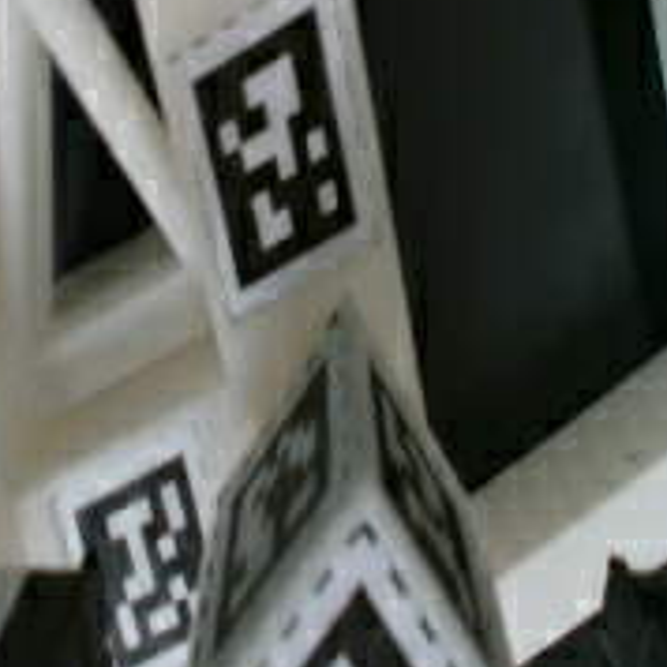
Along the camera's viewing axis, pixel (166, 177) is 10.9 centimeters out.
In this image, the depth of pixel (387, 545) is roughly 6.5 centimeters.
The depth gap between pixel (365, 500) and the farther pixel (290, 309) is 3.9 centimeters.
From where the picture was taken, pixel (237, 361) is about 10.4 centimeters away.
The estimated depth of pixel (496, 267) from the camera is 20.1 centimeters.
Straight-line distance, pixel (496, 267) to pixel (166, 177): 12.6 centimeters.
The camera sees pixel (369, 627) at a depth of 6.7 centimeters.
